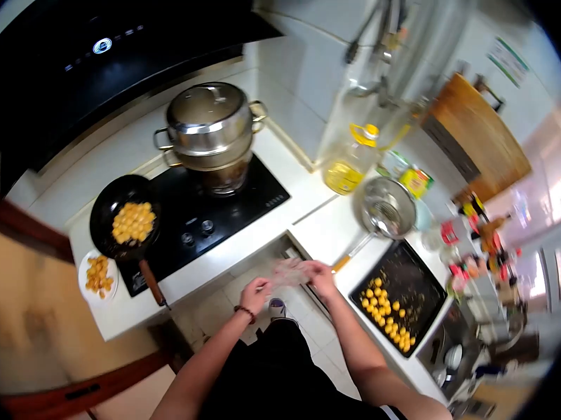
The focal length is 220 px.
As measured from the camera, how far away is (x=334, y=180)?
90.9cm

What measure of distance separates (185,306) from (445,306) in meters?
1.506

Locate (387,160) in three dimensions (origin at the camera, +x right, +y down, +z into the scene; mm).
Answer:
(510, -229, 916)

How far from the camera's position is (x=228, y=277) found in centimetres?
131.8

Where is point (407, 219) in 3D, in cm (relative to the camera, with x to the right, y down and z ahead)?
(55.7, 4.5, 82.4)

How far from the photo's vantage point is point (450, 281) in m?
0.763

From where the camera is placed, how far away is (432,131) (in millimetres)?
589

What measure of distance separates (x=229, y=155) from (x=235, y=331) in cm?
49.7

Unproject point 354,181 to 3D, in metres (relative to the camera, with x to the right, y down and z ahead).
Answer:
(0.292, -0.111, 0.814)

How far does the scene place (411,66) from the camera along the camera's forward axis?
50.4cm

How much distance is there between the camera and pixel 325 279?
0.544m

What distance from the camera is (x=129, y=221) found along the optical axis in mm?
665

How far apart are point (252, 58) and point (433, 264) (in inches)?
48.77

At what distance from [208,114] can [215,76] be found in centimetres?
29.1

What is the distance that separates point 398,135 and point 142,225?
1.113 m

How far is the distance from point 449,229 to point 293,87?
0.846 metres

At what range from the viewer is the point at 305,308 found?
1447 millimetres

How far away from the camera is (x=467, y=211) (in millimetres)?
720
